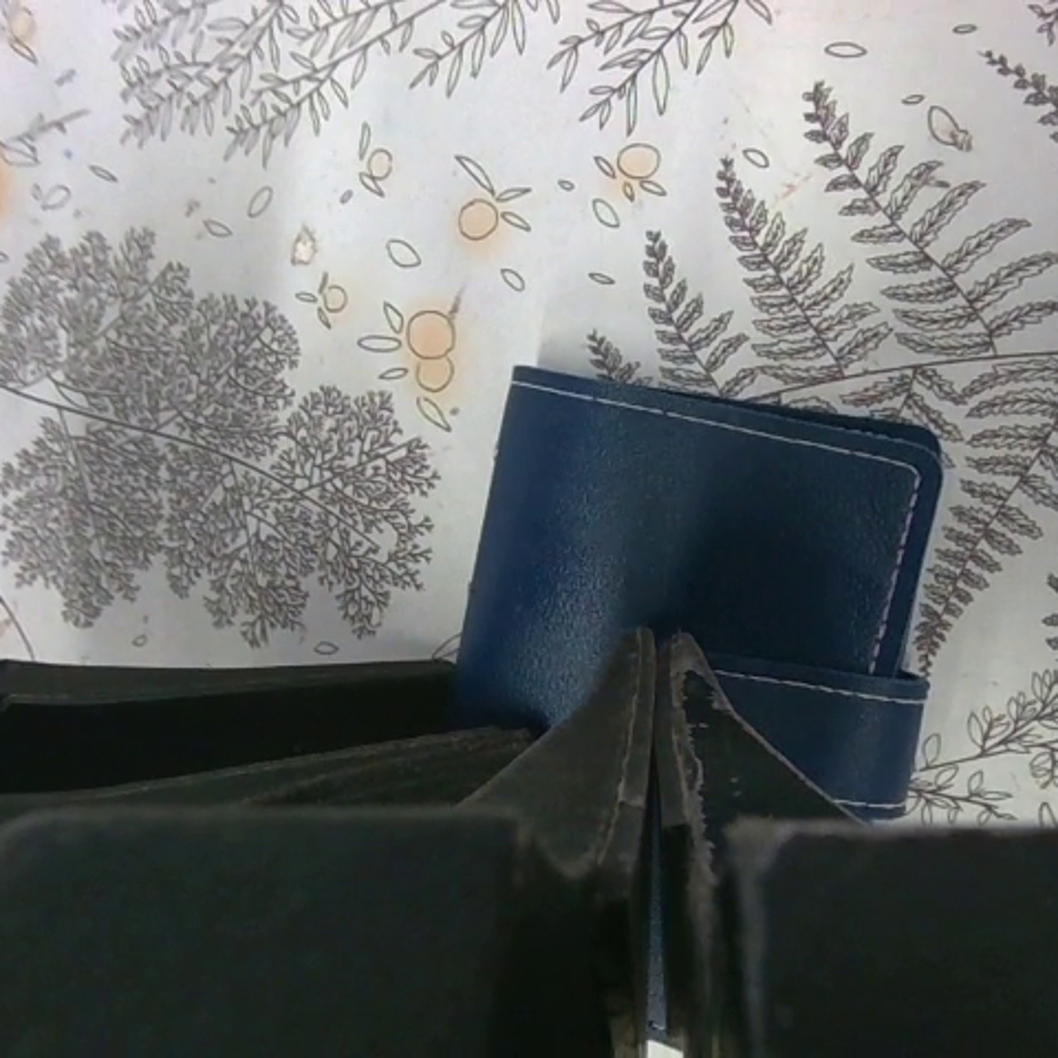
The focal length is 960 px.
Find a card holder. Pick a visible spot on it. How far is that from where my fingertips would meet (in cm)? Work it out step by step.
Where the fingertips would meet: at (658, 657), depth ≈ 14.9 cm
Card holder: at (715, 519), depth ≈ 15.3 cm
Ahead = object depth - fingertip depth = 15.3 - 14.9 = 0.4 cm
Right of the fingertips ≈ 0.9 cm
Down from the fingertips ≈ -2.2 cm
Total distance = sqrt(ahead^2 + right^2 + down^2) = sqrt(0.4^2 + 0.9^2 + (-2.2)^2) = 2.4 cm
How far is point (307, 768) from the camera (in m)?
0.14
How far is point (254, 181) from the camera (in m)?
0.20
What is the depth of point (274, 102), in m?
0.20
